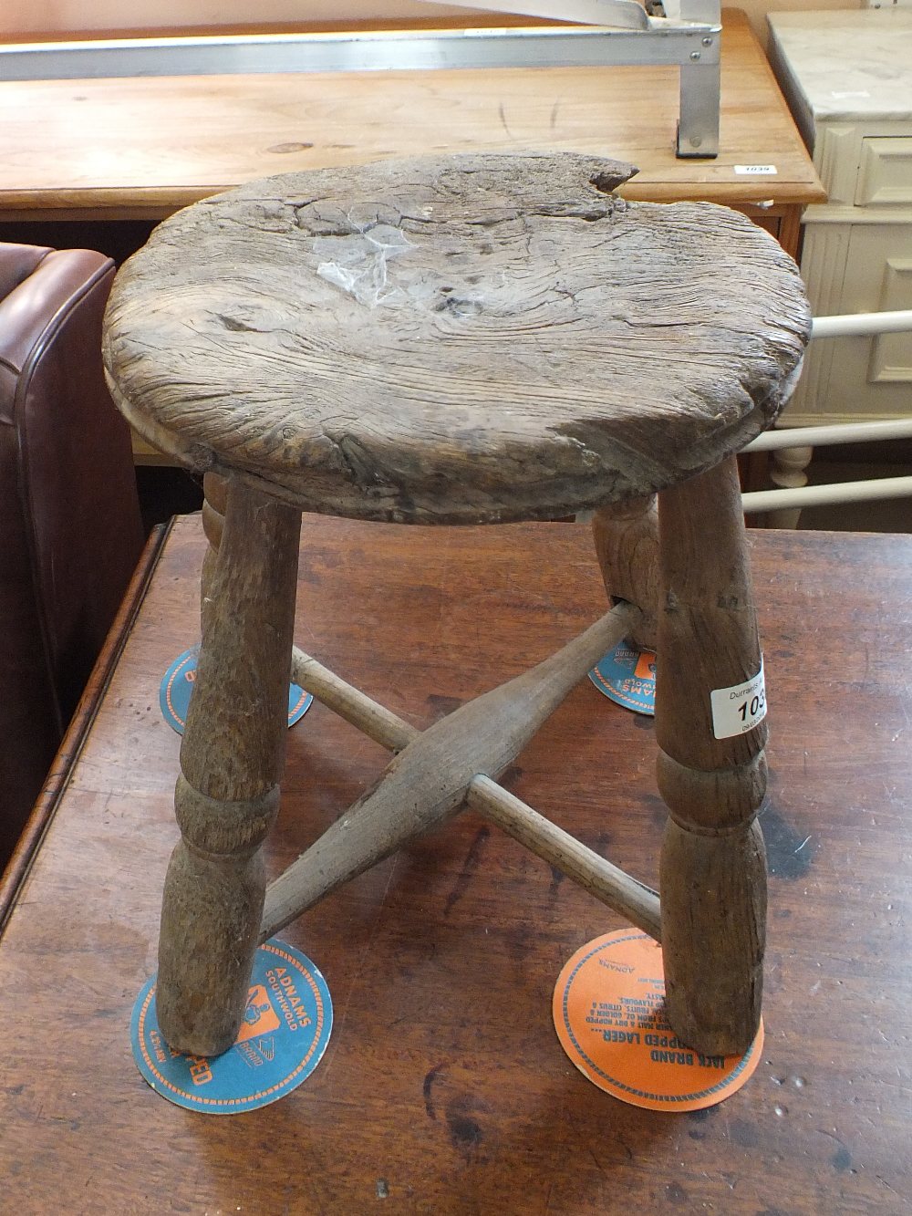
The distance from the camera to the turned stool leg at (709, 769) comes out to seven hundred nineteen millimetres.
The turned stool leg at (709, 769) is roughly forty-three millimetres across.
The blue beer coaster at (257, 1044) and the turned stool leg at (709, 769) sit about two hundred forty-seven millimetres from each other.
